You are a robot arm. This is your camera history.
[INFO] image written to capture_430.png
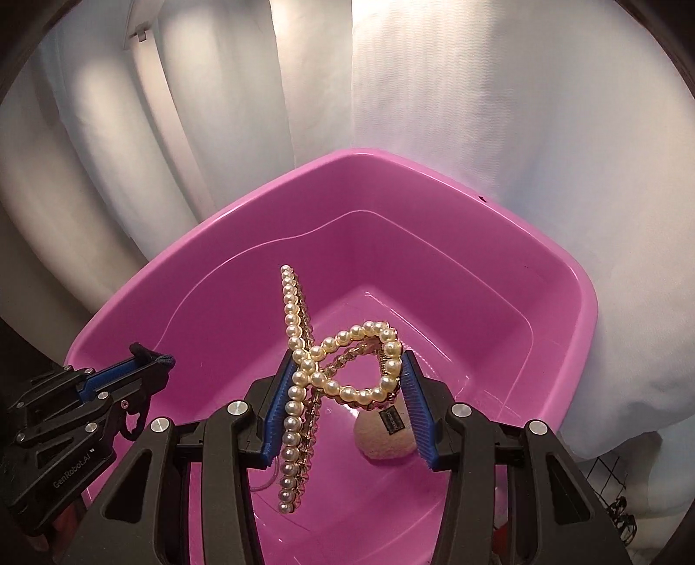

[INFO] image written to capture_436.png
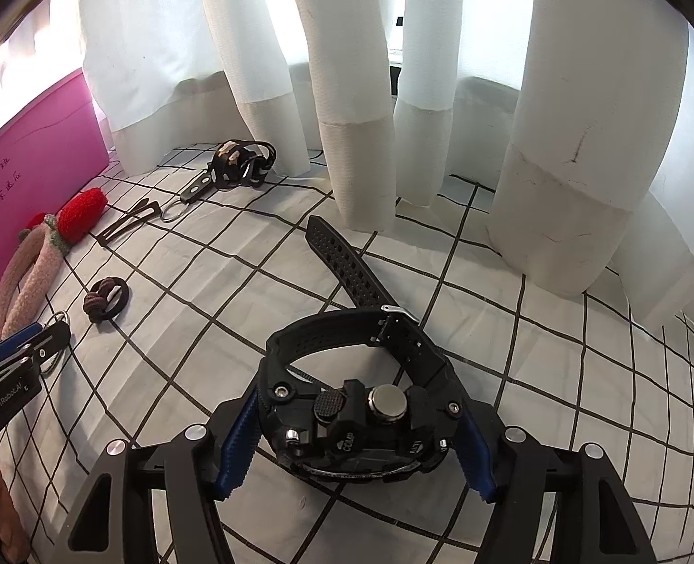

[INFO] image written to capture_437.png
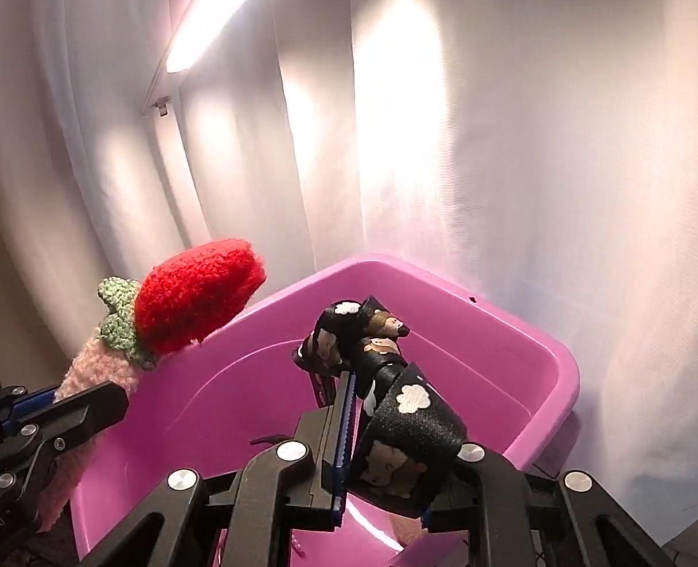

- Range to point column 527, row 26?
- I'd estimate 0.17m.
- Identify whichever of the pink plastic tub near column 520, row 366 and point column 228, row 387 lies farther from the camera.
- Point column 228, row 387 is further away.
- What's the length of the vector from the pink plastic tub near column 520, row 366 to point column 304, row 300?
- Somewhere around 0.21m.
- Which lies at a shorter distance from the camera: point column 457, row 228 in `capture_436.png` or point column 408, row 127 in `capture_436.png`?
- Point column 408, row 127 in `capture_436.png`, it seems.
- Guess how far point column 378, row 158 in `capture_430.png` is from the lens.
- Estimated at 0.21m.
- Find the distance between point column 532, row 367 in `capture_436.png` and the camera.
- 0.12m.
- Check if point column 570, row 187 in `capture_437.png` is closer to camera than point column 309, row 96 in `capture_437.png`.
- yes
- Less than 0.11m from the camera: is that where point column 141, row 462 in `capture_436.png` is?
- yes
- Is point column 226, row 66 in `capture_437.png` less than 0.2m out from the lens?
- no
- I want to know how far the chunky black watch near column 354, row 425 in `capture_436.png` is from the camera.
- Looks like 0.06m.
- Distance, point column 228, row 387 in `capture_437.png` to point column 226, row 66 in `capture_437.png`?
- They're about 0.36m apart.
